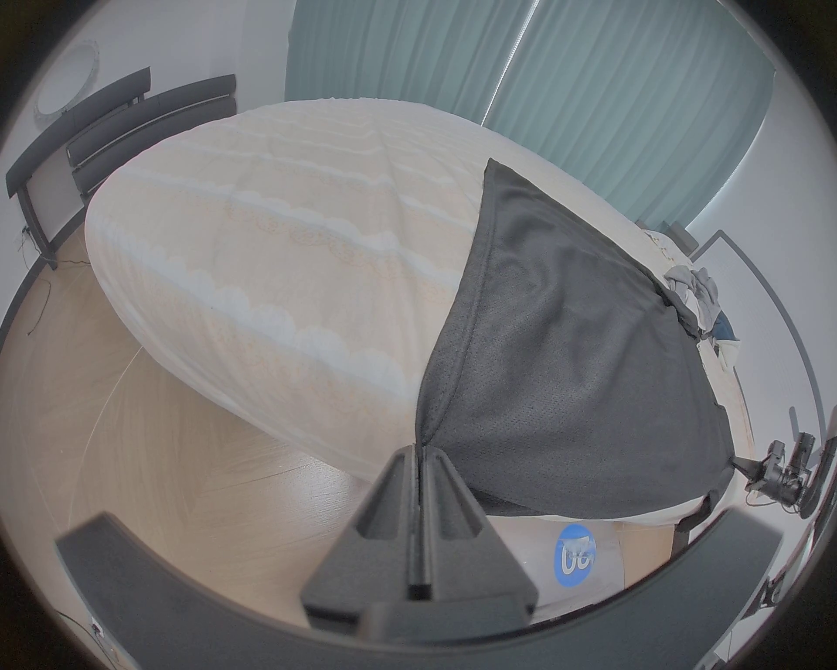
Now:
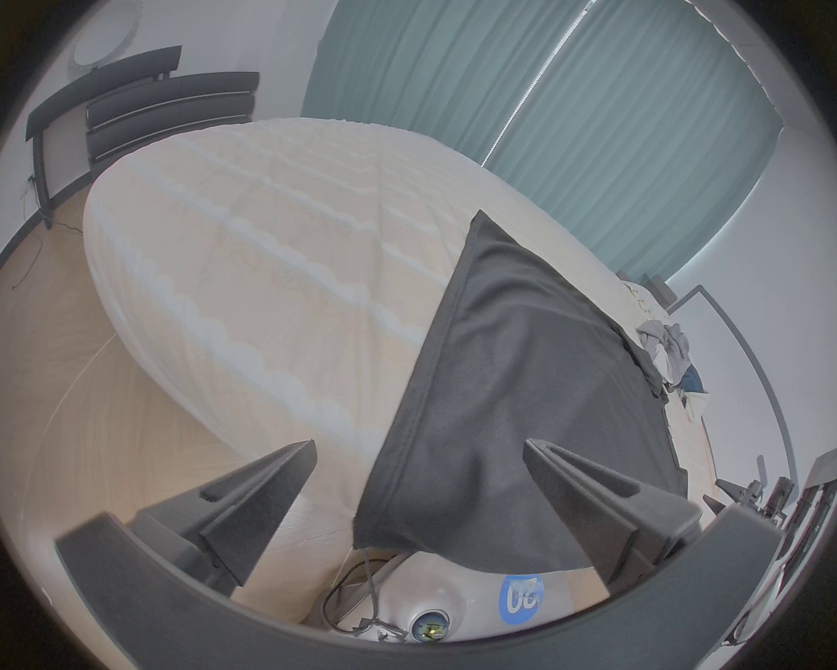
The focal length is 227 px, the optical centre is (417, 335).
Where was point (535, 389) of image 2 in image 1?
[580, 327]
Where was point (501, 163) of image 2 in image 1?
[498, 124]
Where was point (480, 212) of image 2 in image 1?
[491, 160]
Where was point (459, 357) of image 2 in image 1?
[500, 297]
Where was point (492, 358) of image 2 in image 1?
[533, 297]
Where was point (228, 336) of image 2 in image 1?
[252, 300]
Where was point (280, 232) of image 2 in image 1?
[291, 196]
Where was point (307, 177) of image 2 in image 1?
[309, 148]
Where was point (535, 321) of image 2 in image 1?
[568, 262]
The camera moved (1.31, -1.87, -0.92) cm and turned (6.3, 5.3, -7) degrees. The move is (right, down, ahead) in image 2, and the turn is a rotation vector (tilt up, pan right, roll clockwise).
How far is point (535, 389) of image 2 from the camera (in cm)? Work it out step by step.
Match in image 1: (580, 327)
Lens distortion: too large to triangulate
Depth by eye ≈ 17.2 cm
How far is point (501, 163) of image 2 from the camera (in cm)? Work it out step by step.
Match in image 1: (498, 124)
Lens distortion: too large to triangulate
Depth by eye ≈ 124.7 cm
